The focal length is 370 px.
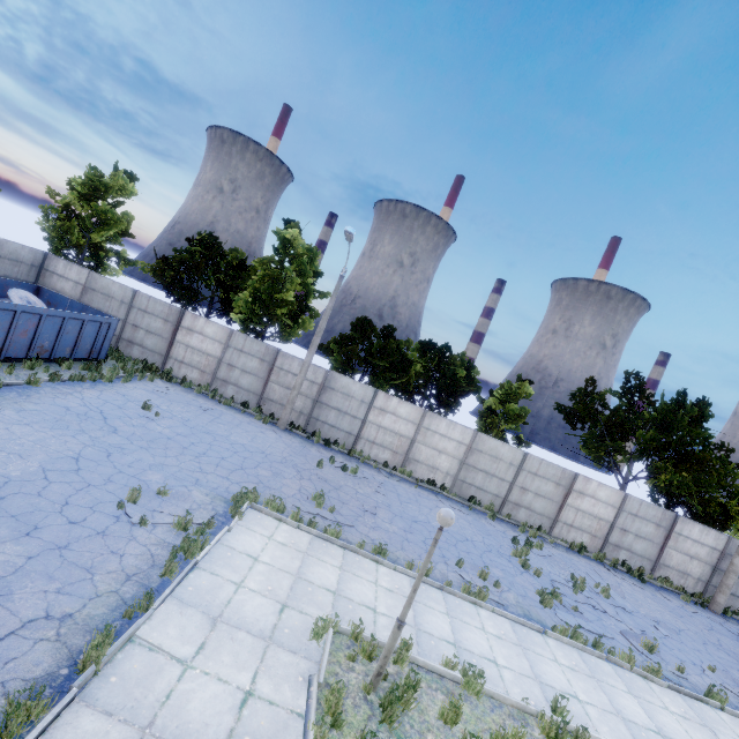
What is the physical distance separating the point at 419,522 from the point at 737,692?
10.9 metres

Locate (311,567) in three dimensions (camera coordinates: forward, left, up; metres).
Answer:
(9.15, 1.44, -4.90)

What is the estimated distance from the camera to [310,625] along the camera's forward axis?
7359 millimetres

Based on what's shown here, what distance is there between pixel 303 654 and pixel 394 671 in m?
1.85

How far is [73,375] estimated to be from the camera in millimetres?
14367

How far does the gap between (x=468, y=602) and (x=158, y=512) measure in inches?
339

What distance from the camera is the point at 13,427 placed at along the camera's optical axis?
32.3ft

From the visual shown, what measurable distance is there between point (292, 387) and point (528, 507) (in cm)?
1425

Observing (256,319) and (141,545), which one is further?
(256,319)

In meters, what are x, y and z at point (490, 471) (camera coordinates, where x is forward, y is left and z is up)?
(20.05, -6.55, -5.54)

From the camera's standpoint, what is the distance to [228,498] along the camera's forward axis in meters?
10.7

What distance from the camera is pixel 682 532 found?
19750mm

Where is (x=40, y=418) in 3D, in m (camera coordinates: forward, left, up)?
(10.84, 9.64, -1.44)

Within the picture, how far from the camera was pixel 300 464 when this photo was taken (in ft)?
51.0

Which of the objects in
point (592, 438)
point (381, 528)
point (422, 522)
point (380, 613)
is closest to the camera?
point (380, 613)

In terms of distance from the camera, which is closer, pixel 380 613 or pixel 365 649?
pixel 365 649

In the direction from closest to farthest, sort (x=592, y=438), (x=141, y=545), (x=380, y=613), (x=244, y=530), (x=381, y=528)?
1. (x=141, y=545)
2. (x=380, y=613)
3. (x=244, y=530)
4. (x=381, y=528)
5. (x=592, y=438)

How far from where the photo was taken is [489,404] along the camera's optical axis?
25844mm

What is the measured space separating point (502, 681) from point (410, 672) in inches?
92.9

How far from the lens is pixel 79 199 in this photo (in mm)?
22125

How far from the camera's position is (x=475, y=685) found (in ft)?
23.8

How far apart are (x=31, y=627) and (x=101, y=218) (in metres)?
26.5

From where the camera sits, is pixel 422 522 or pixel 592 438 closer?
pixel 422 522
